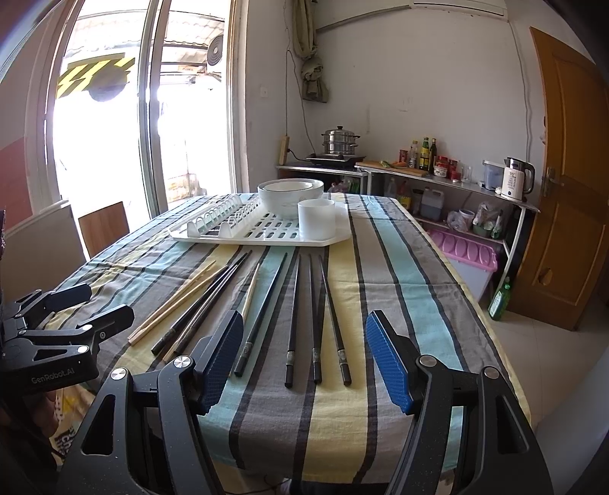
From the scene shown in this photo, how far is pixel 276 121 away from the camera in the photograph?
5.154 ft

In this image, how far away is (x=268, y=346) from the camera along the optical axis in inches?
8.70

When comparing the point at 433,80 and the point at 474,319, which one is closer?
the point at 474,319

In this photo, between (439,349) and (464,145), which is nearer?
(439,349)

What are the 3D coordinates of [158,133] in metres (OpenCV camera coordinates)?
(-0.834, -0.709, 1.035)

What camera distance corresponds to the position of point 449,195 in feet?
4.695

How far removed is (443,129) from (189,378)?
1.882 meters

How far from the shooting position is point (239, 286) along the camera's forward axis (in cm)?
30.9

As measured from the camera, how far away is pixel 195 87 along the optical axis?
2488 mm

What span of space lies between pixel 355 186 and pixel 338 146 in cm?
33.4

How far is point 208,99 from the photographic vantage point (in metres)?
2.522

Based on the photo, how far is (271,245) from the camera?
0.403 m

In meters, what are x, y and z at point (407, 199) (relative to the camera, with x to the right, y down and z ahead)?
(0.759, -0.410, 1.552)

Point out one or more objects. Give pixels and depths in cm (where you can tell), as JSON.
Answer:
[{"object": "white wall", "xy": [400, 76], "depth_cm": 130.1}, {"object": "metal shelf", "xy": [458, 185], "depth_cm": 109.2}, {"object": "wooden door", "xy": [567, 171]}, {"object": "glass sliding door", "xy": [114, 126]}, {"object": "steamer pot", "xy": [339, 142], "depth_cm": 153.7}]

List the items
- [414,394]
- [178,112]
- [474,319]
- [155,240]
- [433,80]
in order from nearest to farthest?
[414,394], [474,319], [155,240], [433,80], [178,112]

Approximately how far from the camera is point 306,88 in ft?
5.433

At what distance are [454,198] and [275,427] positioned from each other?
1.798m

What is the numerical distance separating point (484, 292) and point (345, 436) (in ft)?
5.125
